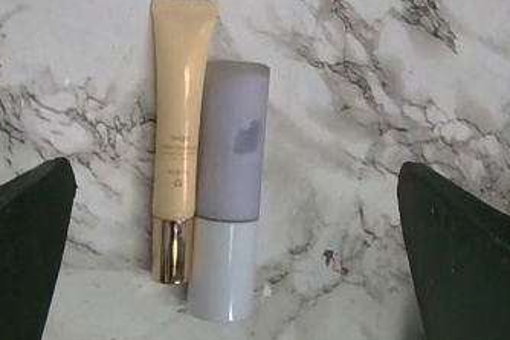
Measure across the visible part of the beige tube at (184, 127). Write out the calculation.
True span ≈ 12.6 cm
Edge pixels: (184, 0), (184, 282)
Span in the image = 282 − 0 = 282 px
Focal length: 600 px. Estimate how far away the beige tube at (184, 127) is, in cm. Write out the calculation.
Distance = focal length × true span / span in the image = 600 × 12.6 / 282 = 26.8 cm
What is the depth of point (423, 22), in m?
0.389
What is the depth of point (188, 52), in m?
0.265
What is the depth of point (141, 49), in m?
0.267
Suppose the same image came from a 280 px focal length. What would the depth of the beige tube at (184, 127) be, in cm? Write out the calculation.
Distance = focal length × true span / span in the image = 280 × 12.6 / 282 = 12.5 cm
